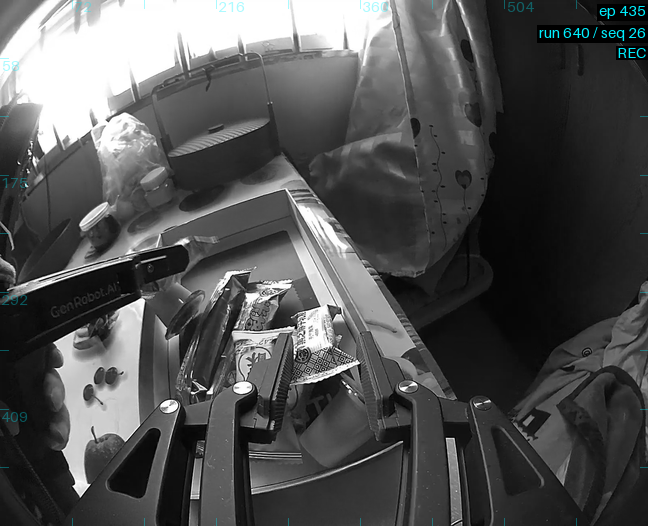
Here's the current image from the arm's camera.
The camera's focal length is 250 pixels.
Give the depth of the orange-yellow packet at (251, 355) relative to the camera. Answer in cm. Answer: 12.5 centimetres
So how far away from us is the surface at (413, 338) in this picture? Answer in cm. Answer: 16.3 centimetres
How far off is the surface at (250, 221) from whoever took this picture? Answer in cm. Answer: 25.9 centimetres
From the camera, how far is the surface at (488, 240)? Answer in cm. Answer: 62.0 centimetres
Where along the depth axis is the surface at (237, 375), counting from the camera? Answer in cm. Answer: 12.1 centimetres
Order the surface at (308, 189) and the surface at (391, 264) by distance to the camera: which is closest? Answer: the surface at (308, 189)
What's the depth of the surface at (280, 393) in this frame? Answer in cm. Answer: 8.1 centimetres
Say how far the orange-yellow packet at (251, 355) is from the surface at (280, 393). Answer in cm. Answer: 4.9 centimetres
